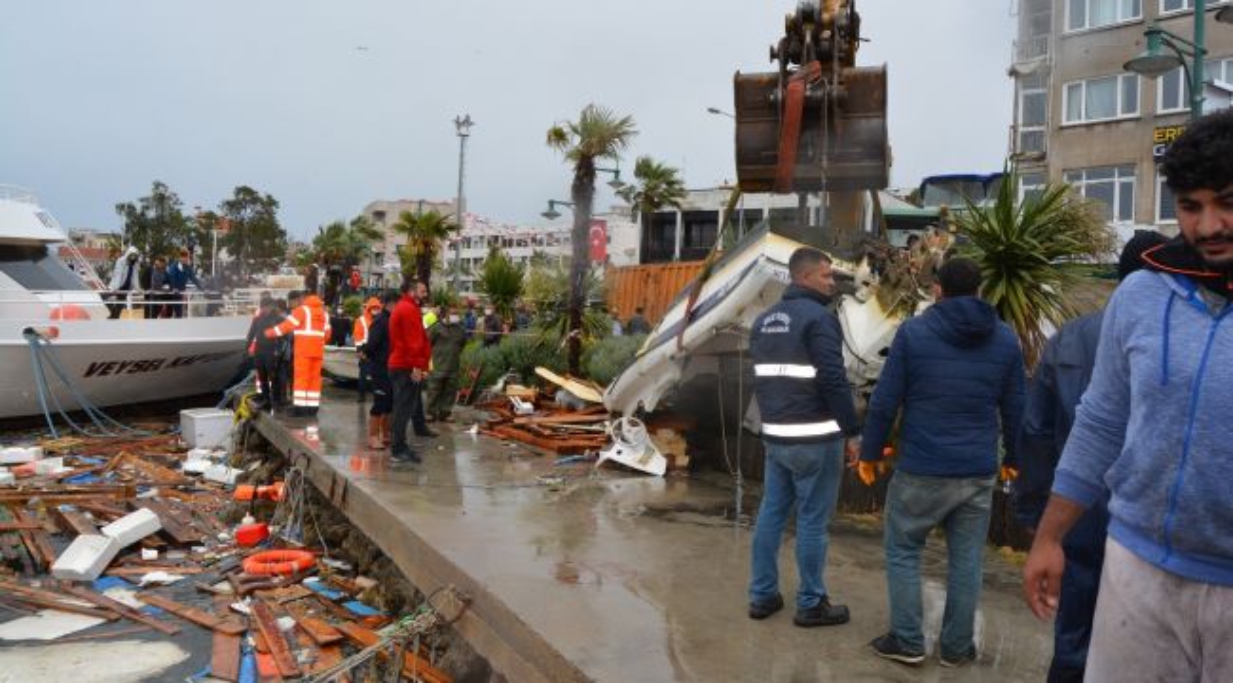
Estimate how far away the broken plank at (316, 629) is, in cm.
626.0
